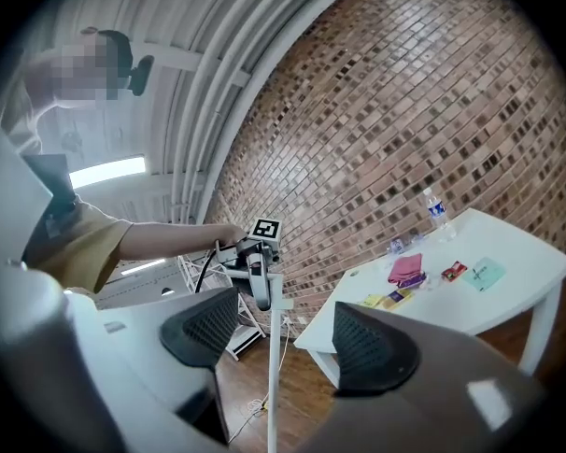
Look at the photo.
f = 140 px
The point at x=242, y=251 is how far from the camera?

The point at x=242, y=251 sits 0.28 m from the camera.

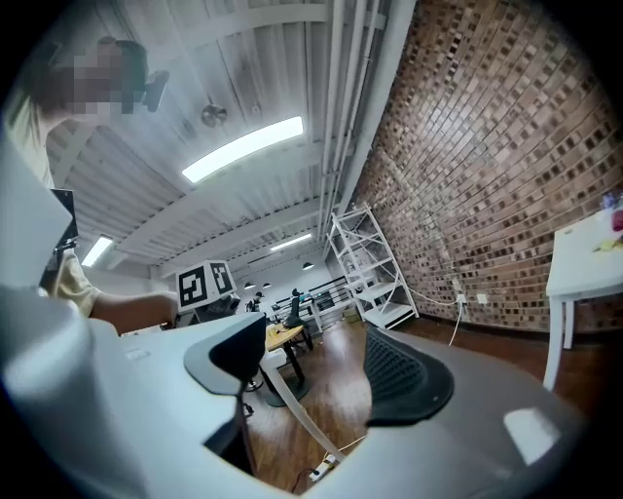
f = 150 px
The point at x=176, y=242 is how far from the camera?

The point at x=176, y=242 sits 2.71 m from the camera.

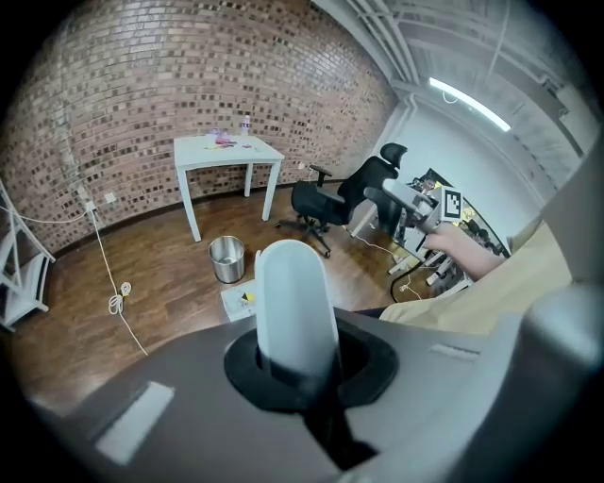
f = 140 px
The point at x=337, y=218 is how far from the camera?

The point at x=337, y=218 sits 1.17 m from the camera.

